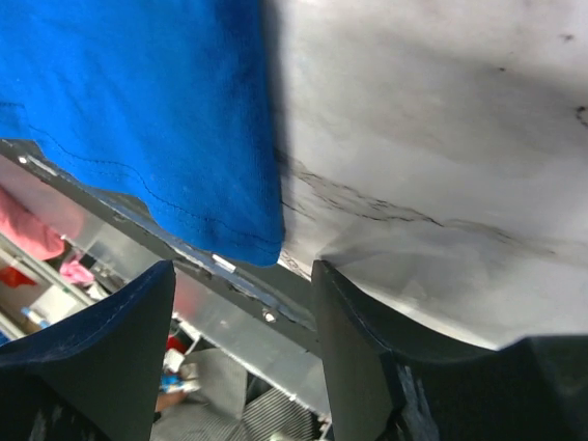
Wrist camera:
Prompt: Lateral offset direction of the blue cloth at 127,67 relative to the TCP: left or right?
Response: left

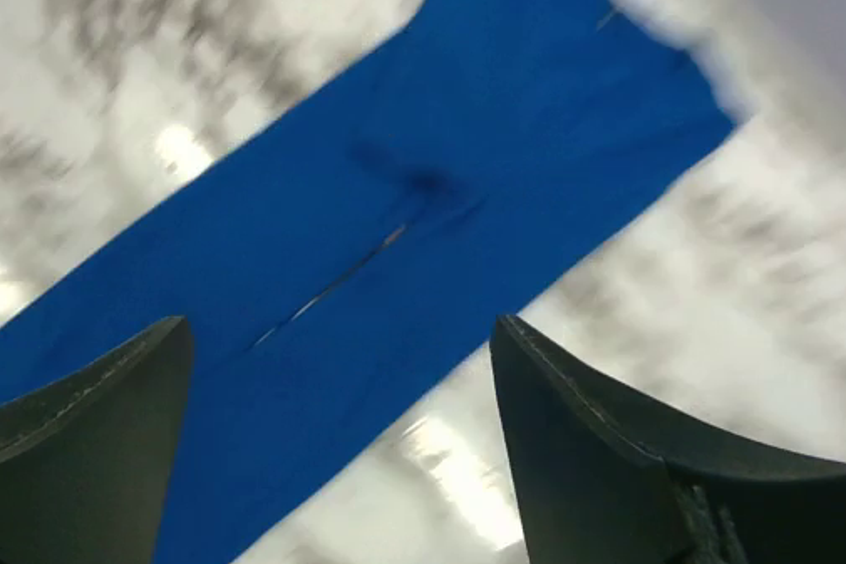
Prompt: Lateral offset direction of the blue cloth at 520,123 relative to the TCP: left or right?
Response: right

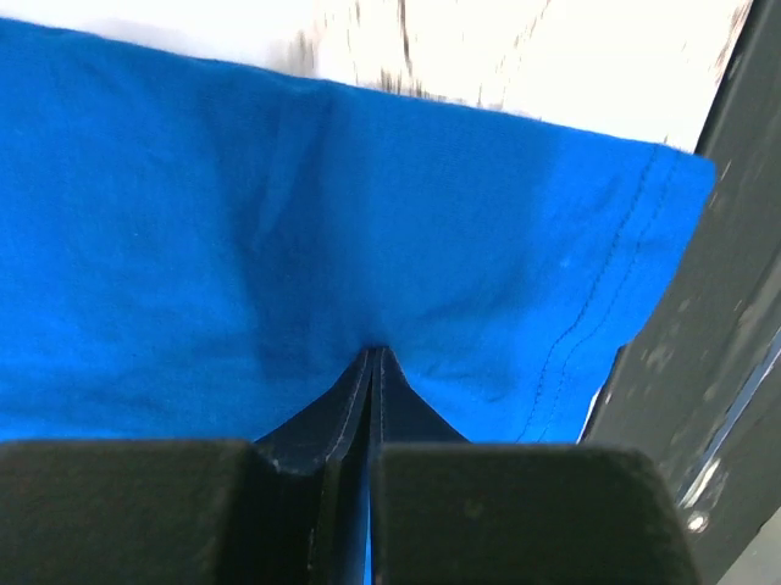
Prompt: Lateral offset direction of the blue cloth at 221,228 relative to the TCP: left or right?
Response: left

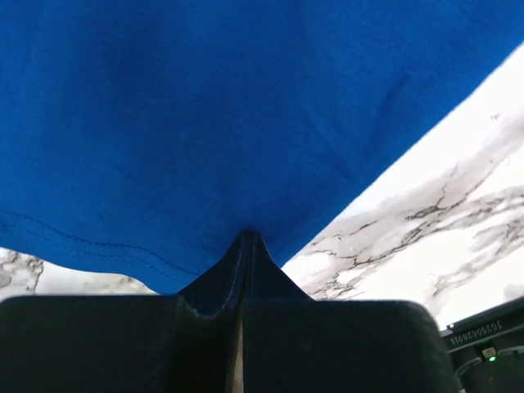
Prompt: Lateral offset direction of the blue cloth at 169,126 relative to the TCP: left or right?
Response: left

